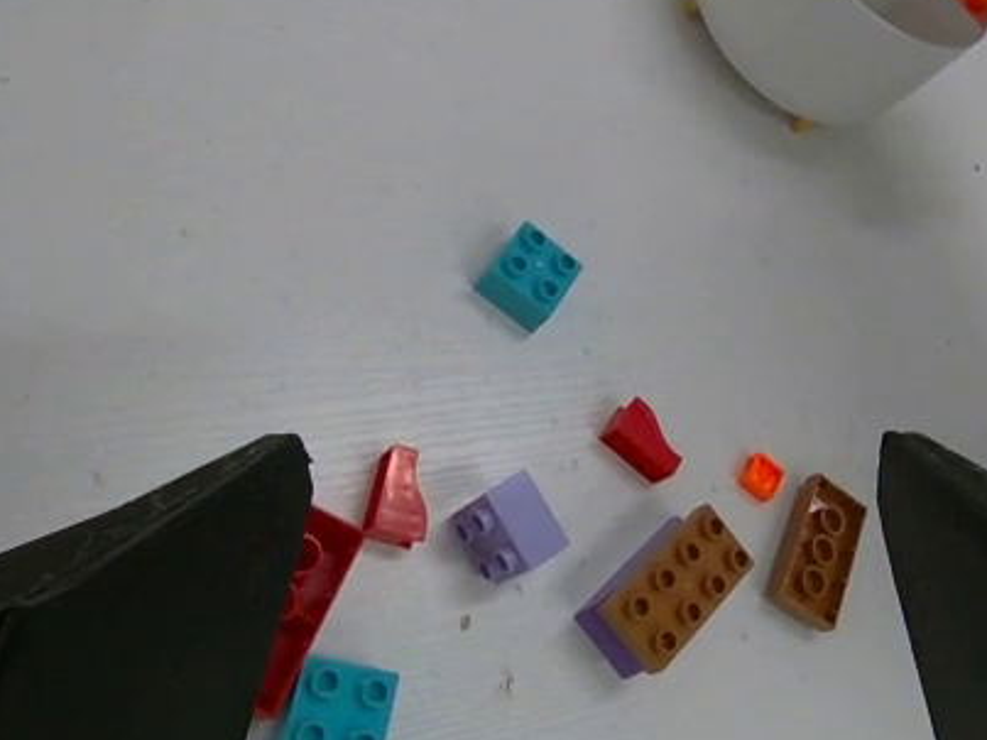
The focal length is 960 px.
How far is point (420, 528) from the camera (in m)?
0.336
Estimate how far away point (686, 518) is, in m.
0.383
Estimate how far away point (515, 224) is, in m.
0.423
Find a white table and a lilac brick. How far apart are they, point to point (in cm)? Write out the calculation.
White table: at (128, 42), depth ≈ 36.3 cm
Lilac brick: at (508, 530), depth ≈ 33.5 cm
Difference across the image ≈ 23.4 cm
Depth difference = 36.3 - 33.5 = 2.8 cm
Total distance = √(difference across the image² + depth difference²) = √(23.4² + 2.8²) = 23.6 cm
